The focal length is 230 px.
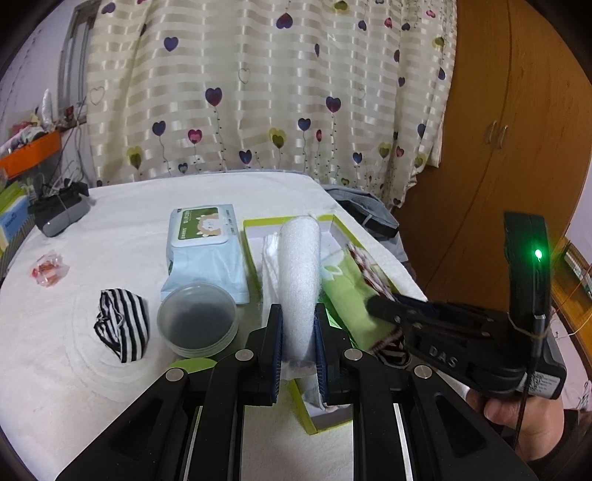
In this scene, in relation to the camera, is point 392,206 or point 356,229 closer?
point 356,229

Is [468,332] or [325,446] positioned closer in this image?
[468,332]

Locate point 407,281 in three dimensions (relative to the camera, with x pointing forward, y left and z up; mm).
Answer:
(318, -173, -46)

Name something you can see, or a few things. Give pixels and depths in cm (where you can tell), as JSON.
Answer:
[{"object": "green-edged box", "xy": [310, 416]}, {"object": "striped black-and-white sock", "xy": [122, 324], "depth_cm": 17.4}, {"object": "white table", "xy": [74, 389]}, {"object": "rolled white towel", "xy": [299, 274], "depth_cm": 12.1}, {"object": "folded green cloth", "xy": [346, 292], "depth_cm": 21.3}, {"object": "round clear container", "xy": [197, 325]}]

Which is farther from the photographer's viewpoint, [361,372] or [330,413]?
[330,413]

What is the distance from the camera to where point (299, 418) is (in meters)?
0.162

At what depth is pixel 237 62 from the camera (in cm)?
46.0

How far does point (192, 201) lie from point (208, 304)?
0.303 meters

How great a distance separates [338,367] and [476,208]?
3.102 ft

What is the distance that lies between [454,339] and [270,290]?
116mm

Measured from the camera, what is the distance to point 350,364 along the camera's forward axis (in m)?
0.071

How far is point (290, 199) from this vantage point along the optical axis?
47.0cm

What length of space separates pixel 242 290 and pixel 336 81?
809 millimetres

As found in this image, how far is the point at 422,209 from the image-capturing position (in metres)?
0.939

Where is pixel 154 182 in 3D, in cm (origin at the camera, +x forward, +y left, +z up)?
(45.8, 33.9, 16.6)

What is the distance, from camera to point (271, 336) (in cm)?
9.1

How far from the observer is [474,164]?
641 mm

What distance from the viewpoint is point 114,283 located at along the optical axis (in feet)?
0.765
